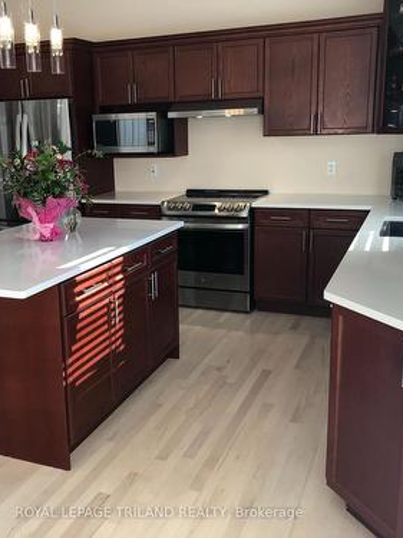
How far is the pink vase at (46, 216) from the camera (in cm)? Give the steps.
Opposite edges: (15, 205), (78, 205)
Physical span ≈ 33.1 cm
Span in pixels = 78 - 15 = 63 px
Focal length ≈ 580 px
Distance = focal length * physical span / span in pixels = 580 * 33.1 / 63 = 304.7 cm
